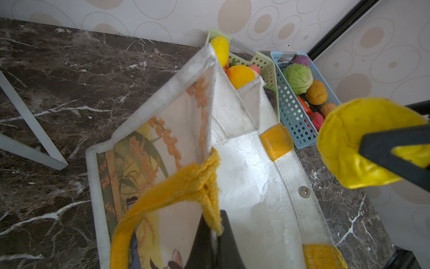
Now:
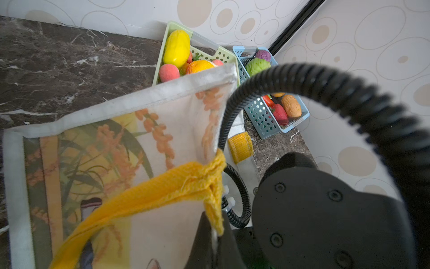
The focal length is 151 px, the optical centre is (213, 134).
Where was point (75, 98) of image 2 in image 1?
[127, 97]
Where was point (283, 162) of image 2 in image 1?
moved
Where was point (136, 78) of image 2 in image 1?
hidden
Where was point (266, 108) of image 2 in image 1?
[305, 116]
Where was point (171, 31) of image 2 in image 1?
[212, 37]
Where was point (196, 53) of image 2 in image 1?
[233, 59]
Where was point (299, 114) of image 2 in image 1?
hidden
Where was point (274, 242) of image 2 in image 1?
moved
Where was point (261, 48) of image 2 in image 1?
[300, 53]
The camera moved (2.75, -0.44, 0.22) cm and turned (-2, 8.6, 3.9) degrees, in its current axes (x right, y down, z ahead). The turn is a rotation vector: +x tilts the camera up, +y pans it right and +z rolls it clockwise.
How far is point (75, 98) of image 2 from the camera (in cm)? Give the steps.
Match in image 1: (127, 97)
Lens distortion: small
With the camera's turn undone = (127, 97) rotated by (2, -8.6, -3.9) degrees = (90, 94)
Disparity in x = 90 - 75 = 15 px
Pixels from centre = 90 - 213 = -123 px
Depth = (focal length * move right - pixels from centre * move ahead) / disparity = (151 * 2.75 - (-123) * 0.22) / 15 = (415.25 - (-27.06)) / 15 = 442.31 / 15 = 29.5 cm
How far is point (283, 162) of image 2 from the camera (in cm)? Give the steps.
Match in image 1: it moved, so can't triangulate
Depth by eye ≈ 12.1 cm
